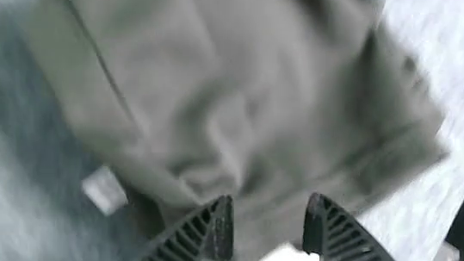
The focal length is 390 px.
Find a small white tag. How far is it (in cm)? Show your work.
Location: (103, 189)
Edges: (92, 173), (116, 210)
Apparent size = sqrt((116 - 92)^2 + (210 - 173)^2) = 44 px
Real size ≈ 2.0 cm
Distance from the camera = focal length * real size / apparent size = 390 * 2.0 / 44 = 17.7 cm
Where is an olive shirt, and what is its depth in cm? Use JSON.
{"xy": [233, 61], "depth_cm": 19.8}
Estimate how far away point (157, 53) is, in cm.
18.1
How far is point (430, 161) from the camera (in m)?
0.20
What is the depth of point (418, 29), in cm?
29.0
